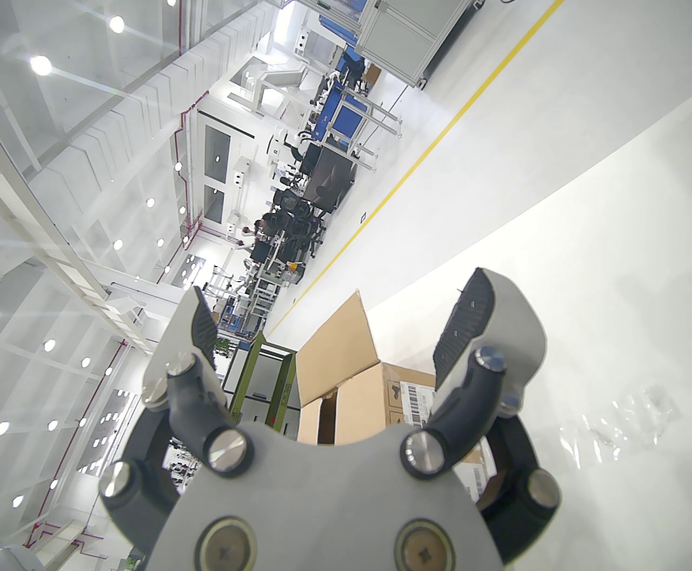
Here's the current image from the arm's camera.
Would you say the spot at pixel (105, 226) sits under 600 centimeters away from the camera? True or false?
True
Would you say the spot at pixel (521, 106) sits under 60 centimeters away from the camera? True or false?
False
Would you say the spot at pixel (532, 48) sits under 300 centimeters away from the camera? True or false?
True
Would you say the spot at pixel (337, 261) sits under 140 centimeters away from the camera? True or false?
False
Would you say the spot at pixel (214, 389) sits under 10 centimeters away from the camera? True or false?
True
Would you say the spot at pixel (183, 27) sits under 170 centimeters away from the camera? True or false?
False
